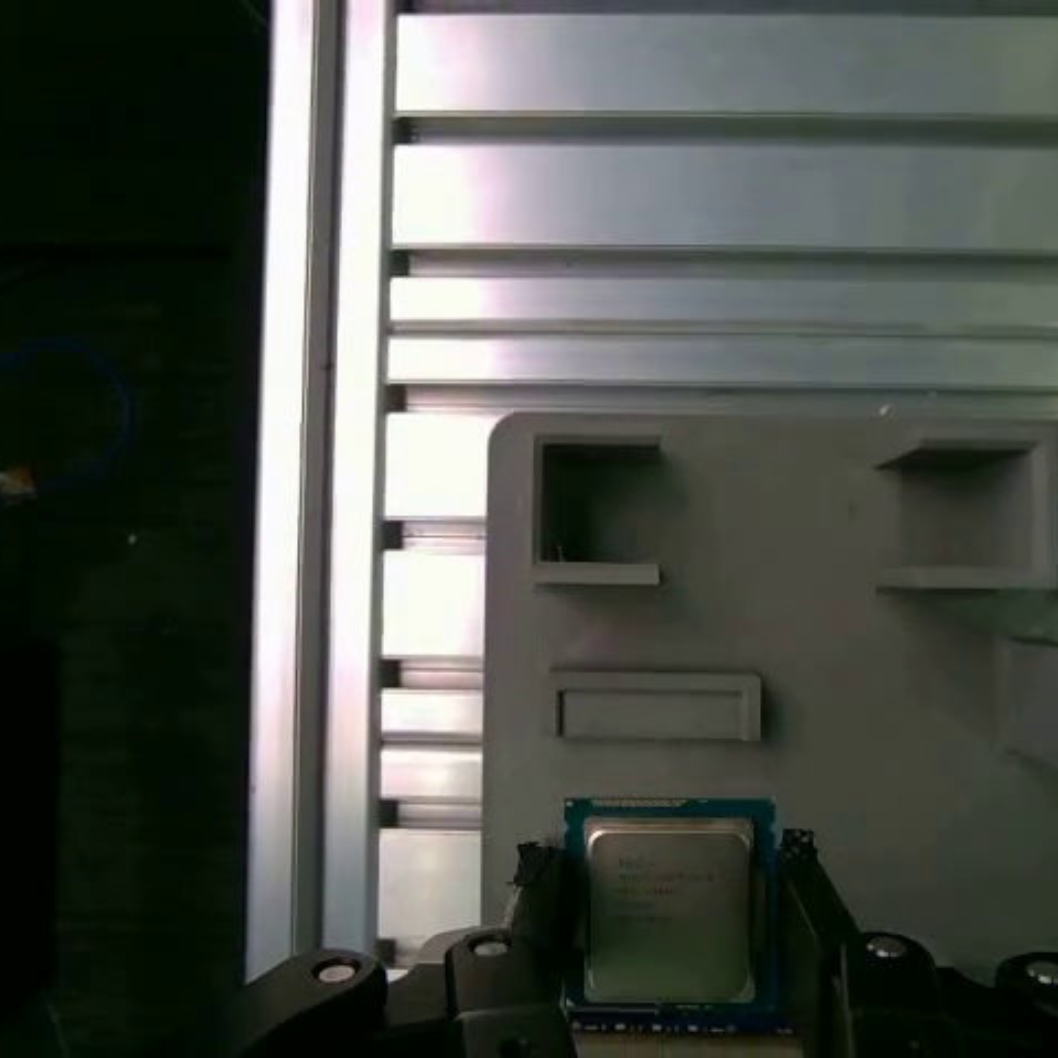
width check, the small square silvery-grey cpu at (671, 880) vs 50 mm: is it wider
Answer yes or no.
no
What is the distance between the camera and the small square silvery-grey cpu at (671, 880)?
~148 mm
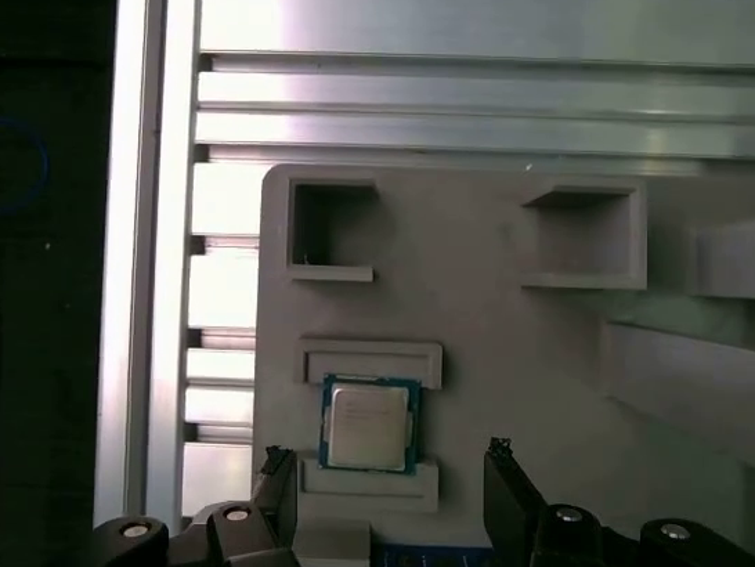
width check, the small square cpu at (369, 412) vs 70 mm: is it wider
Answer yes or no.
no
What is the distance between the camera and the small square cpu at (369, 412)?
~210 mm
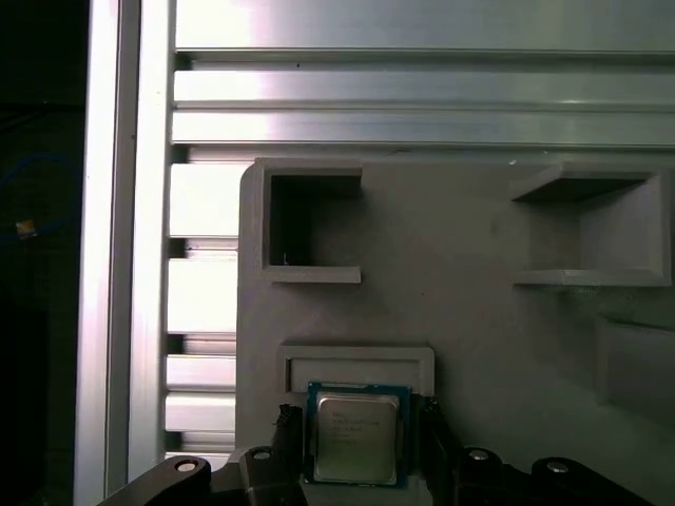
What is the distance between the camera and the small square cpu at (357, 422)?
~149 mm
